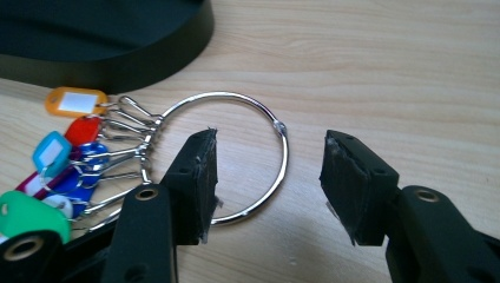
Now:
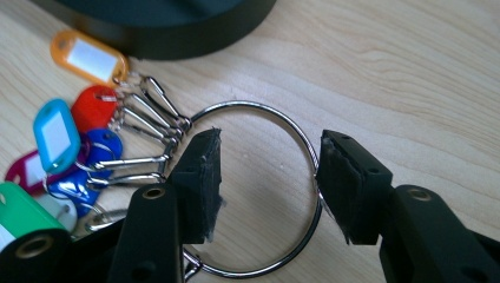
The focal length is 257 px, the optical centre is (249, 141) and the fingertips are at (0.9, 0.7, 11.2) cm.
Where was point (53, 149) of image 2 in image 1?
[49, 162]
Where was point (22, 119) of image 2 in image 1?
[23, 158]
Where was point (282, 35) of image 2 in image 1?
[223, 51]
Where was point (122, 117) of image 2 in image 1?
[106, 131]
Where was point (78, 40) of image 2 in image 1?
[66, 93]
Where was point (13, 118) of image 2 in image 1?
[15, 160]
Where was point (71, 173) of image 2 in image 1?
[65, 178]
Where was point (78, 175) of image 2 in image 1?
[70, 180]
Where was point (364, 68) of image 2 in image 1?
[292, 52]
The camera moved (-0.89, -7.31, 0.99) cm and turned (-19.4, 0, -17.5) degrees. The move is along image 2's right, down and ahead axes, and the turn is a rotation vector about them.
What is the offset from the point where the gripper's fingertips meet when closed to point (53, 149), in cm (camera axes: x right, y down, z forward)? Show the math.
In image 1: (49, 162)
Lens distortion: small
Corrected for the turn = (49, 162) rotated by (19.4, 0, 17.5) degrees = (51, 8)
Disparity in y = 8 - 149 = -141 px
Pixels from centre = 8 - 141 = -133 px
Depth = (focal length * move down - pixels from centre * move ahead) / disparity = (257 * (-7.31) - (-133) * 0.99) / (-141) = (-1878.67 - (-131.67)) / (-141) = -1747 / (-141) = 12.4 cm
Right of the camera = (x - centre x) * depth / focal length = (53 - 249) * 12.4 / 257 = -9.5 cm
Down from the camera = (y - centre y) * depth / focal length = (149 - 141) * 12.4 / 257 = 0.4 cm
From the fingertips = (right, down, depth) - fingertips = (-9.5, 0.4, 12.4) - (0.9, 0.7, 11.2) = (-10.4, -0.3, 1.2) cm
Would the fingertips close on that exact spot? no
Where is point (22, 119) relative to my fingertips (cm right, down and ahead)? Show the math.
In image 1: (23, 158)
Lens distortion: small
Corrected for the turn = (23, 158) rotated by (19.4, 0, 17.5) degrees = (24, -6)
Disparity in y = -6 - 119 = -125 px
Pixels from centre = -6 - 141 = -147 px
Depth = (focal length * move down - pixels from centre * move ahead) / disparity = (257 * (-7.31) - (-147) * 0.99) / (-125) = (-1878.67 - (-145.53)) / (-125) = -1733.14 / (-125) = 13.9 cm
Right of the camera = (x - centre x) * depth / focal length = (22 - 249) * 13.9 / 257 = -12.3 cm
Down from the camera = (y - centre y) * depth / focal length = (119 - 141) * 13.9 / 257 = -1.2 cm
From the fingertips = (right, down, depth) - fingertips = (-12.3, -1.2, 13.9) - (0.9, 0.7, 11.2) = (-13.2, -1.9, 2.7) cm
Would the fingertips close on that exact spot? no
